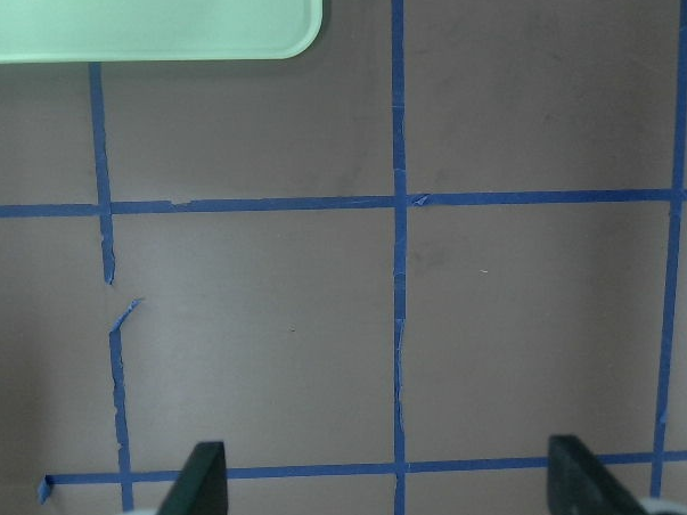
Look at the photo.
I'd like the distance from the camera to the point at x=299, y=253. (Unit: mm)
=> ~443 millimeters
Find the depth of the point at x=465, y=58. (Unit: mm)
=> ~426 millimeters
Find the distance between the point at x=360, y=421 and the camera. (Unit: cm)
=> ~46.4 centimeters
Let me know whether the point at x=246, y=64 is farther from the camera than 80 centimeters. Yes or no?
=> No
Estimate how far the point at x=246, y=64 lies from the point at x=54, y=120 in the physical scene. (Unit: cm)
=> ~16.0 centimeters
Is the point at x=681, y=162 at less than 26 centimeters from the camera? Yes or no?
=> No
